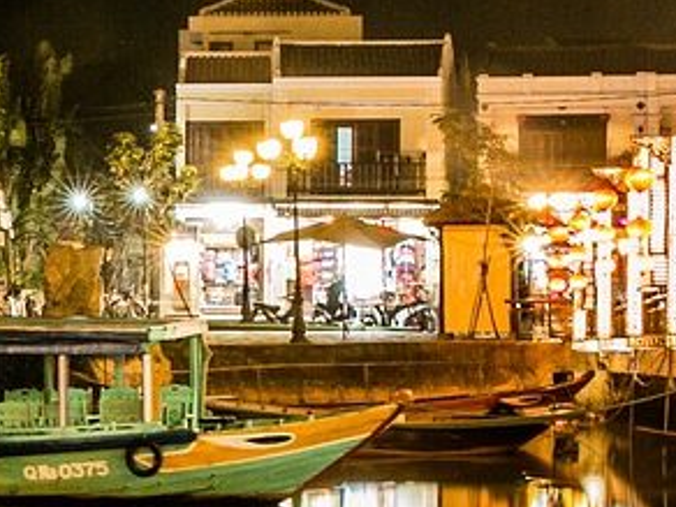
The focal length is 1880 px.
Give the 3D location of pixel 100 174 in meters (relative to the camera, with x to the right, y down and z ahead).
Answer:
(-5.65, -1.88, 44.61)

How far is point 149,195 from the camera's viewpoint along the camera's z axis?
39.6 metres

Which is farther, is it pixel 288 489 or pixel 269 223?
pixel 269 223

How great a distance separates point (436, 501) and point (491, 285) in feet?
36.7

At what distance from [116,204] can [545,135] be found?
32.1 ft

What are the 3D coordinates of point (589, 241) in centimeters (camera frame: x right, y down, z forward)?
(413, -20, 3209)

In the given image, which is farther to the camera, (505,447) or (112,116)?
(112,116)

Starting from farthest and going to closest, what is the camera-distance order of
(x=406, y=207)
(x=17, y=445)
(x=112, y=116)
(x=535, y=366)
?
(x=112, y=116), (x=406, y=207), (x=535, y=366), (x=17, y=445)

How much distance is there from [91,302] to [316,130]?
1490 centimetres

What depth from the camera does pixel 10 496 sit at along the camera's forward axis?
2395cm

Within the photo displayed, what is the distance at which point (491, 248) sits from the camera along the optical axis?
36218 millimetres

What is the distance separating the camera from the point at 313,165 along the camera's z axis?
42.7 m

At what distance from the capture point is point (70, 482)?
23.6 meters

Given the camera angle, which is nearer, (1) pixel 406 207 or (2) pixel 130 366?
(2) pixel 130 366

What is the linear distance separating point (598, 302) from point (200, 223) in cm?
1320

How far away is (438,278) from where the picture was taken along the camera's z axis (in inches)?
1469

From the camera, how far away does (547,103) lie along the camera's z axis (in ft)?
141

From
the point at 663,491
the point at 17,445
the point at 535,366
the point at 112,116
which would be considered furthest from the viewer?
the point at 112,116

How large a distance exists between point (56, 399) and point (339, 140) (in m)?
19.2

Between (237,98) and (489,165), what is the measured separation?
20.0 feet

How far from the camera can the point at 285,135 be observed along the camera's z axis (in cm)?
3456

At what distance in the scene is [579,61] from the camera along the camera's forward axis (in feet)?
144

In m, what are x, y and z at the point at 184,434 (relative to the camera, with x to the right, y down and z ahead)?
(-1.90, 2.23, 23.26)
